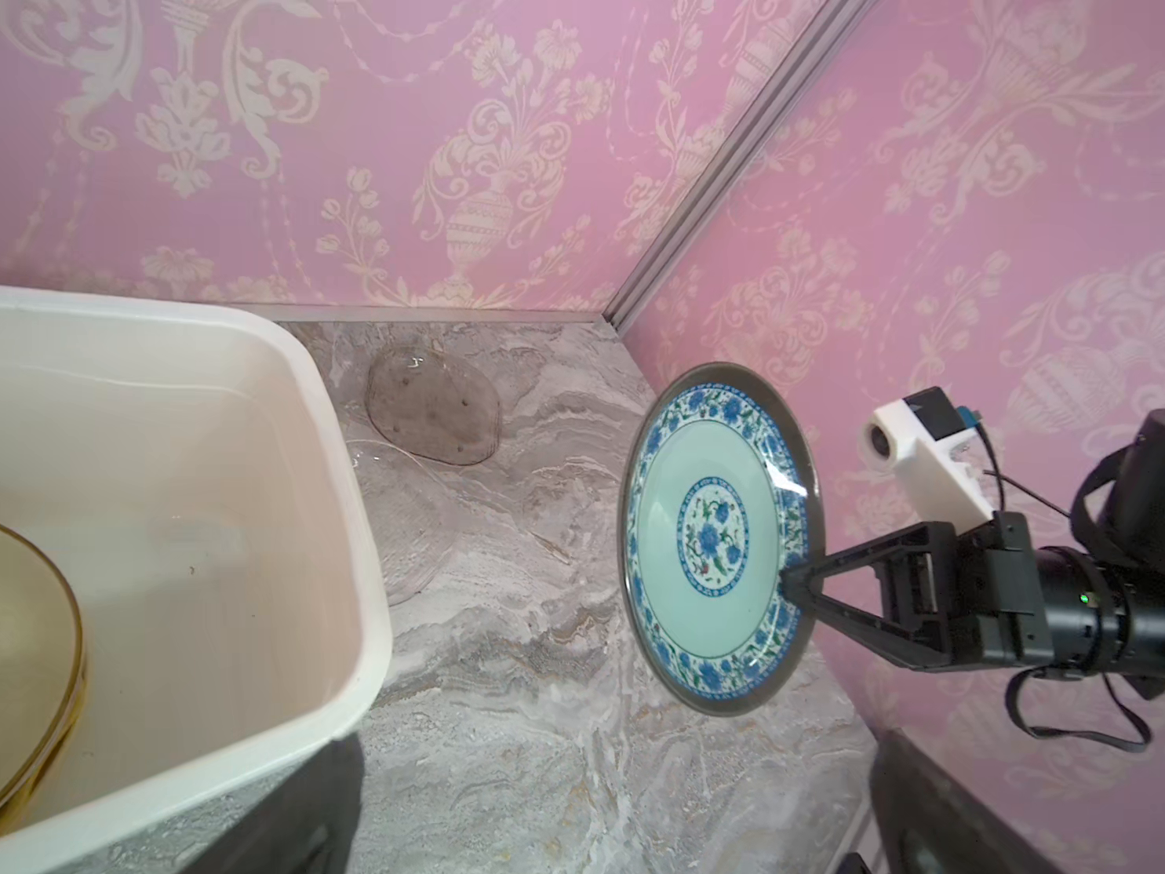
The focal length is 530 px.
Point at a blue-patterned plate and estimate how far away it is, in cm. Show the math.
Position in the image: (719, 515)
Edge pixels: (621, 542), (822, 534)
Span in pixels = √((822 − 621)² + (542 − 534)²) = 201 px
Real span ≈ 11.1 cm
Depth = focal length × real span / span in pixels = 530 × 11.1 / 201 = 29.3 cm
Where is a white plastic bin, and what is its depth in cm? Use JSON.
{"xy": [128, 426], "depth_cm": 31.4}
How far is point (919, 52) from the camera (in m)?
0.598
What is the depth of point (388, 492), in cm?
49.6
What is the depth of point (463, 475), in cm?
55.3
